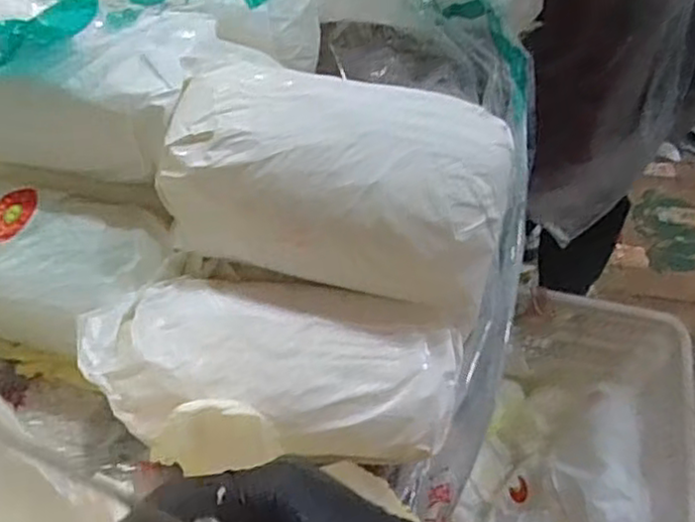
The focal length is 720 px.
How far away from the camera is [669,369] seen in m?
1.20

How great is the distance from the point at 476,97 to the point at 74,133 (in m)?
0.41

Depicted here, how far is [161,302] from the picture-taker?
0.45 metres

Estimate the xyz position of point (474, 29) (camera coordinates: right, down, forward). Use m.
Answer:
(0.122, -0.224, 0.702)

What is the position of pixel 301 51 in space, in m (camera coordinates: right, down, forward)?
(-0.043, -0.197, 0.673)

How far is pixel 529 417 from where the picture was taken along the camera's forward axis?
124.1cm

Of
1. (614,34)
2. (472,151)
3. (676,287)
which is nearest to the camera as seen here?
(472,151)

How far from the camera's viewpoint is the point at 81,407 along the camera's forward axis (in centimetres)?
52.0

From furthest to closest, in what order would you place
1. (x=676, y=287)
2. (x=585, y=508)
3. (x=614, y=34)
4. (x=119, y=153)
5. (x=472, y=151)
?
1. (x=676, y=287)
2. (x=585, y=508)
3. (x=614, y=34)
4. (x=119, y=153)
5. (x=472, y=151)

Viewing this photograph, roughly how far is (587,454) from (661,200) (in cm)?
83.1

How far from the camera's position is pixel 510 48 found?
690 millimetres

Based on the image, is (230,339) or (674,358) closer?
(230,339)

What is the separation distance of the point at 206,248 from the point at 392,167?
0.15m

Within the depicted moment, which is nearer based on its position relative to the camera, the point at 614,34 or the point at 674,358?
the point at 614,34

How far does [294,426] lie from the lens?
1.411 ft

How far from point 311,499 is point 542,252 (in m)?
1.26

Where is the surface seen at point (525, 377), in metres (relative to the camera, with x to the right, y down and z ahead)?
(0.327, 0.214, 1.339)

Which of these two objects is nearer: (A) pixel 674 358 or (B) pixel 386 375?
(B) pixel 386 375

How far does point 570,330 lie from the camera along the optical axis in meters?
1.34

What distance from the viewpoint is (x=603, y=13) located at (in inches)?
33.15

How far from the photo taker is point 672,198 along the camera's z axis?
1764mm

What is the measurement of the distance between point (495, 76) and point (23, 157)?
43.0 cm
